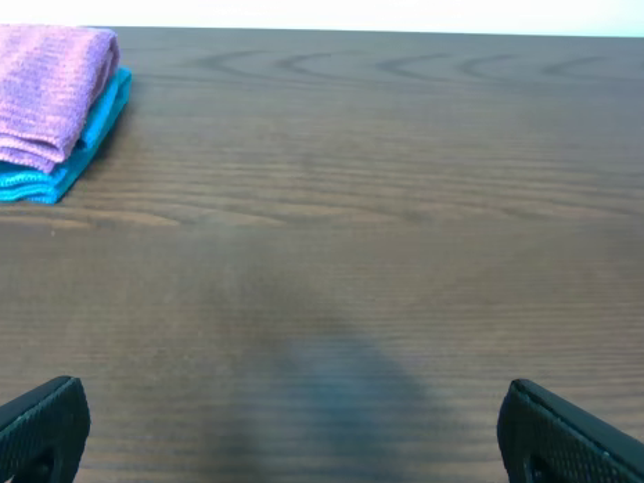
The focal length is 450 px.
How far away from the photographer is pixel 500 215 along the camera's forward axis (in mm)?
349

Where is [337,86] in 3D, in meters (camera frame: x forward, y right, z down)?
(0.467, 0.015, -0.160)

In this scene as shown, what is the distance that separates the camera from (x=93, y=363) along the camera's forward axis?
0.764 feet

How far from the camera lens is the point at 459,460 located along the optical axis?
0.220m

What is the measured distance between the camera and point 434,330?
27.1 cm

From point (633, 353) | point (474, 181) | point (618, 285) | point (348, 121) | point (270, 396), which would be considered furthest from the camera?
point (348, 121)

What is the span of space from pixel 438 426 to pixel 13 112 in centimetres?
32.2

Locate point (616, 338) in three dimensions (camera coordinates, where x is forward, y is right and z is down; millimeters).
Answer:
(281, 176, 58)

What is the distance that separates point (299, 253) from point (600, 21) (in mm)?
585

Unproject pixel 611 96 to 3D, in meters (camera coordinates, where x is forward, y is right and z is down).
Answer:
(0.504, 0.310, -0.157)

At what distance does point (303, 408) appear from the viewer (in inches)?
9.02

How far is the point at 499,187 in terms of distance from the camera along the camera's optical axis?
1.223 feet

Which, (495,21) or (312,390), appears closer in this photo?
(312,390)

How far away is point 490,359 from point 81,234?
27.2 cm

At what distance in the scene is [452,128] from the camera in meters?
0.432

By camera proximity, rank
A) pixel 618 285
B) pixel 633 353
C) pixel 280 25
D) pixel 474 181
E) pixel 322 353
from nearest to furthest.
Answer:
1. pixel 322 353
2. pixel 633 353
3. pixel 618 285
4. pixel 474 181
5. pixel 280 25

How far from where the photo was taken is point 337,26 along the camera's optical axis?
58.0 cm

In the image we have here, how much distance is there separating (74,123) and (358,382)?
0.823ft

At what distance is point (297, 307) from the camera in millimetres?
272

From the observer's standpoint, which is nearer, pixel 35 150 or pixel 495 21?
pixel 35 150

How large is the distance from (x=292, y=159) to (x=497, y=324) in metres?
0.200

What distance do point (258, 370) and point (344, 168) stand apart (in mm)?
192

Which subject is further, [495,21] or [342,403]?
[495,21]
